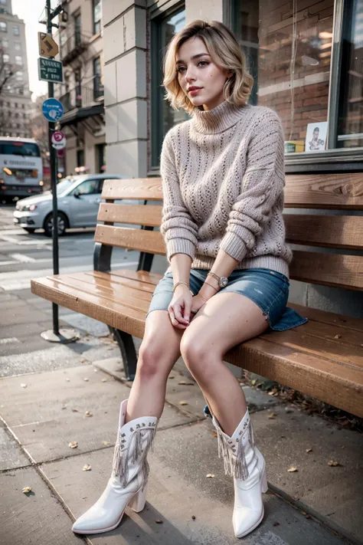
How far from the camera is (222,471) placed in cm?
244

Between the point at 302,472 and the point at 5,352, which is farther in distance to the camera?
the point at 5,352

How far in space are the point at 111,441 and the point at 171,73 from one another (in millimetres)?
1935

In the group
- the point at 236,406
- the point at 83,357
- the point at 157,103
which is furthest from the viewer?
the point at 157,103

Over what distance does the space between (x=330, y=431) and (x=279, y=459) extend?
0.45 metres

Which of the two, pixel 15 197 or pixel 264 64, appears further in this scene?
pixel 15 197

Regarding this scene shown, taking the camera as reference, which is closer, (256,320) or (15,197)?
(256,320)

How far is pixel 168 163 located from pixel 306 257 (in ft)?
2.93

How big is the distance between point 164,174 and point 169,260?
50cm

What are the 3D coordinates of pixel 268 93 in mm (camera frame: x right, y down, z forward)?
(689, -1421, 4012)

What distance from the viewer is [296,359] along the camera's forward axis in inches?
72.6

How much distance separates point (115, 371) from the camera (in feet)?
12.3

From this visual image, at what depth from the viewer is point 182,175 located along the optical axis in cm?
261

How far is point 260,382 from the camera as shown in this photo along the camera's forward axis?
11.4 ft

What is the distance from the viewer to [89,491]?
2.26 meters

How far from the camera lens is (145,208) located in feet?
12.0

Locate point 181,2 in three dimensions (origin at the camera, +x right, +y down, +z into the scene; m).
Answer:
(0.00, -2.38, 4.47)

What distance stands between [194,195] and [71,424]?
1.49 m

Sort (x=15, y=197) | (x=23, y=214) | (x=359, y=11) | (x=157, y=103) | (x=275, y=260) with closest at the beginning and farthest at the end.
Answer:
(x=275, y=260), (x=359, y=11), (x=157, y=103), (x=23, y=214), (x=15, y=197)

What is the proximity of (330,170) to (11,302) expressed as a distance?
4116 millimetres

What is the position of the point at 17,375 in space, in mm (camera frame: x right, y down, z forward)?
(-1175, 743, 3635)

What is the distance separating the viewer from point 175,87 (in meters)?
2.61

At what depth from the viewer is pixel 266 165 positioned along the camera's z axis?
230 centimetres
